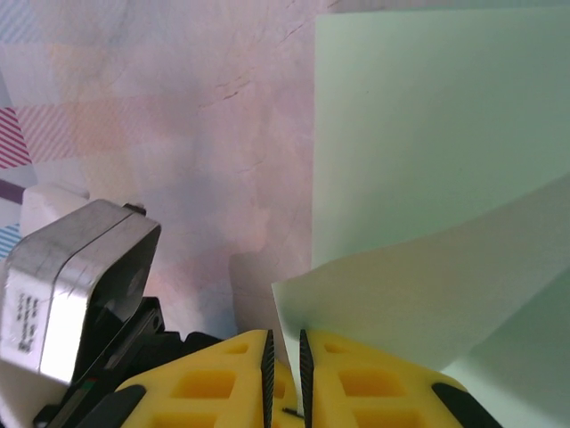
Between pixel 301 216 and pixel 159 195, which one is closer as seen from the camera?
pixel 301 216

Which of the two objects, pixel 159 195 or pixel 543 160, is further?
pixel 159 195

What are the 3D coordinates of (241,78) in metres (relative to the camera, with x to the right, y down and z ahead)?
(-0.013, -0.046, 0.118)

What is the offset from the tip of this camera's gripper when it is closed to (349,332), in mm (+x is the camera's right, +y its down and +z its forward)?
(19, 0, 11)

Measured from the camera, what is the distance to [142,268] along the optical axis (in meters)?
0.126

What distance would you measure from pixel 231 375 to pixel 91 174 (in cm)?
27.8

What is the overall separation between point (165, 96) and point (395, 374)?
0.483 ft

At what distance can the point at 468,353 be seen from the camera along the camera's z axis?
87 millimetres

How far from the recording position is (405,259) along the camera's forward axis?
0.288 ft

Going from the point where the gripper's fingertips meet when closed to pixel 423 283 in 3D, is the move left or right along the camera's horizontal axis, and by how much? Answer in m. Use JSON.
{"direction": "right", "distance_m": 0.034}

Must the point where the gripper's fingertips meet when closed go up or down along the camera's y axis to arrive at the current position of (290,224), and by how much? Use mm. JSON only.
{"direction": "up", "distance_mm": 32}

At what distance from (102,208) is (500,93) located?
11.3cm

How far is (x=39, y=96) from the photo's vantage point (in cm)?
34.6

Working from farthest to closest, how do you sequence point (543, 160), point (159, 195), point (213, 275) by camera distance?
point (159, 195) → point (213, 275) → point (543, 160)

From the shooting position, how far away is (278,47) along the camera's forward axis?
4.04 inches

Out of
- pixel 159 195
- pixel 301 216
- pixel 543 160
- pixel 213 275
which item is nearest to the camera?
pixel 543 160

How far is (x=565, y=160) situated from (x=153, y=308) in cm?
17.5

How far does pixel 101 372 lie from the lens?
0.132m

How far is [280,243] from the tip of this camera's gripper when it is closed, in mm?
45

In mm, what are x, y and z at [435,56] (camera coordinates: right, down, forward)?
(32, -33, 72)

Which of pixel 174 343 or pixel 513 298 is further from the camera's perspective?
pixel 174 343

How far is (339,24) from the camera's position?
0.281 feet

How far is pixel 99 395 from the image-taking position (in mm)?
123

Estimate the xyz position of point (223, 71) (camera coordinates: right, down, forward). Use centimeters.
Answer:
(-2.1, -5.1, 12.4)

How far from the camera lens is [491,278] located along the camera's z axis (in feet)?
0.252

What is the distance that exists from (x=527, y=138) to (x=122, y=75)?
0.625ft

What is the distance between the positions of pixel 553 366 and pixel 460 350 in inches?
0.73
